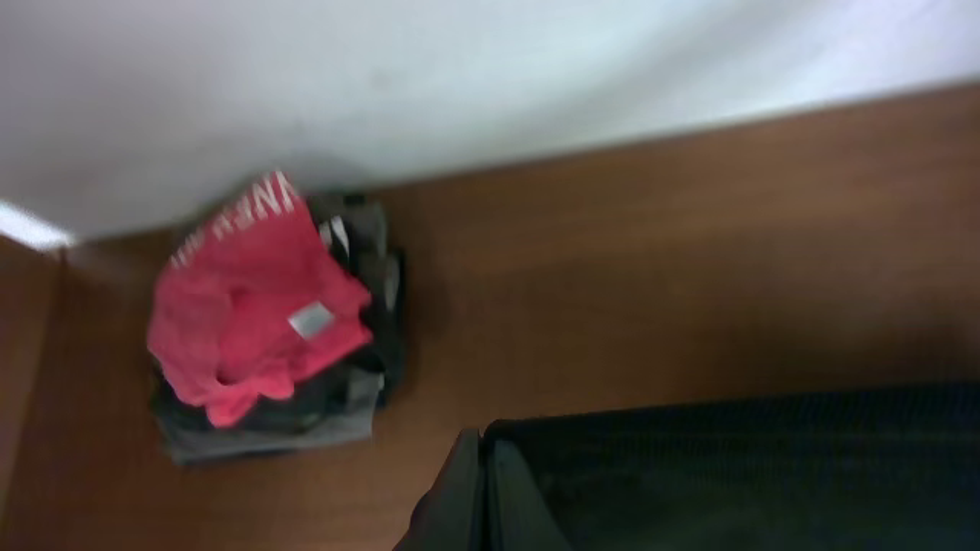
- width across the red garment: 18.4 centimeters.
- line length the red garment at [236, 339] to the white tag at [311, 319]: 6.7 centimeters.
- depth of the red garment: 44.9 centimeters.
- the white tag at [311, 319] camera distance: 47.2 centimeters.
